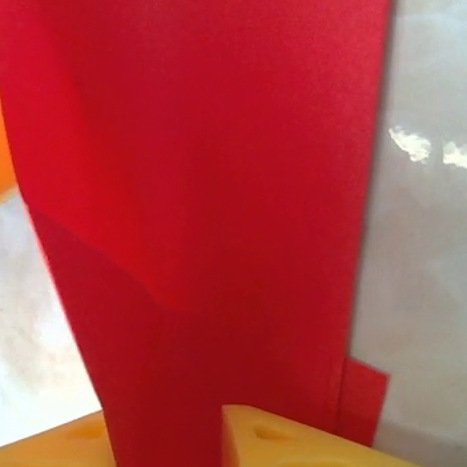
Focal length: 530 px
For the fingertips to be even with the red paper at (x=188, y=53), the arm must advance 3 cm.
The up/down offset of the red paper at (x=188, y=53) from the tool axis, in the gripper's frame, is 6 cm up.
